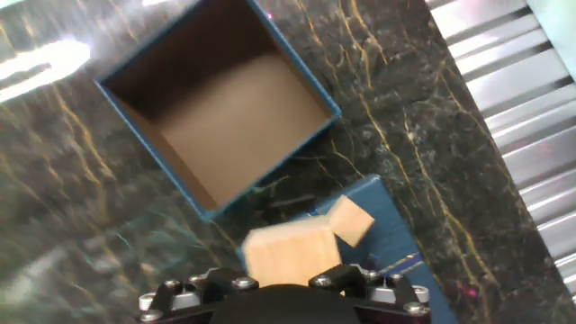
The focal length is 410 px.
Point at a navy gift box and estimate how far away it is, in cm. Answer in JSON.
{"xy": [220, 100], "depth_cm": 42.6}
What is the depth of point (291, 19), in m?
0.42
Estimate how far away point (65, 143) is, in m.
0.44
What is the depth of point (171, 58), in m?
0.42
